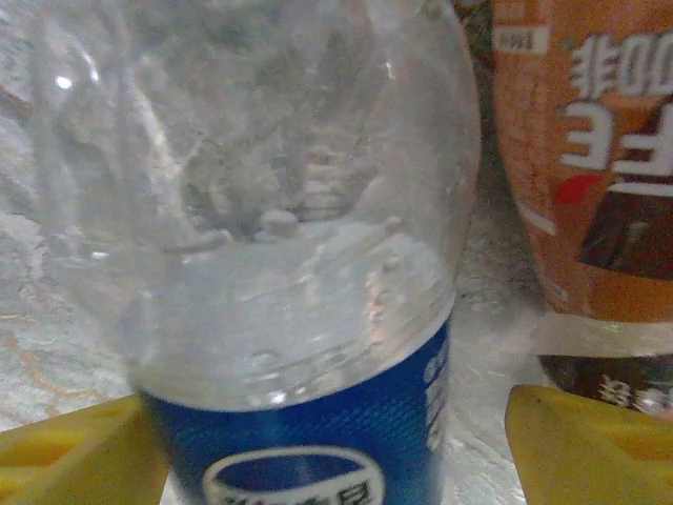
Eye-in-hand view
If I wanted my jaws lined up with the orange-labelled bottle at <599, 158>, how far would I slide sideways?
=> 1.5 in right
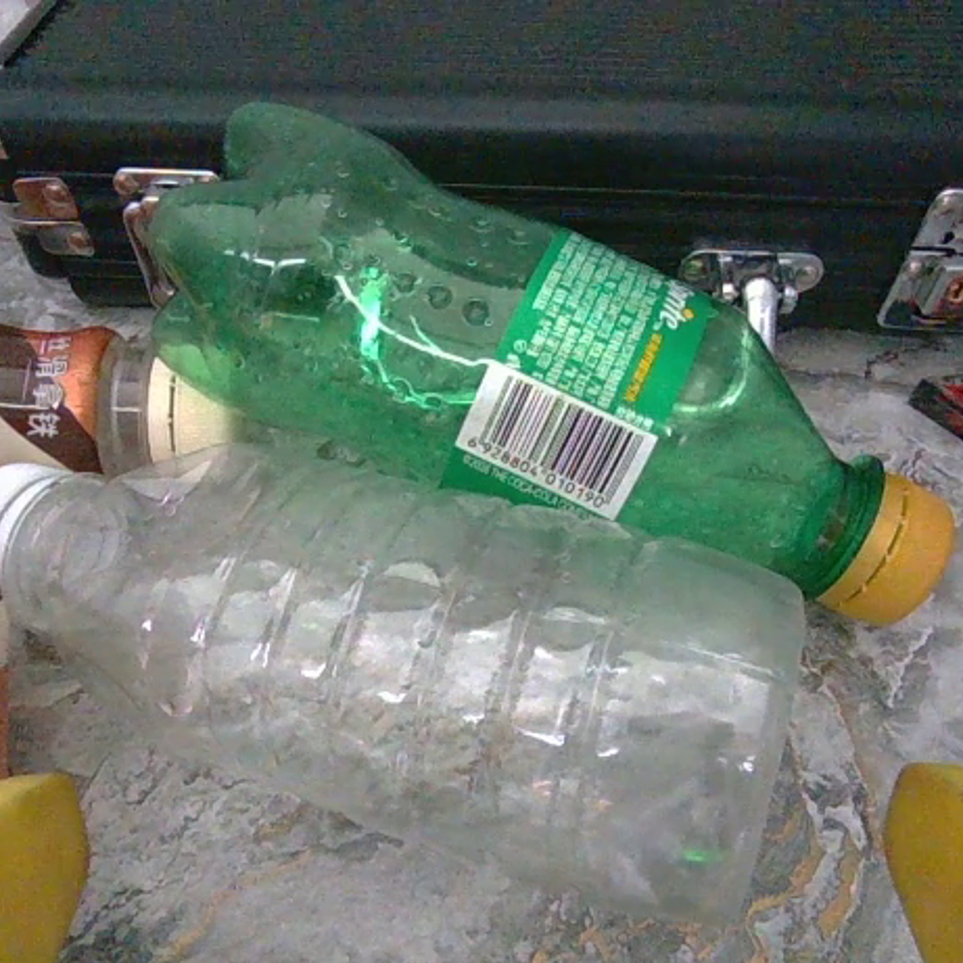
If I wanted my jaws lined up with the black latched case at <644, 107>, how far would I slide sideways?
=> 1.5 in right
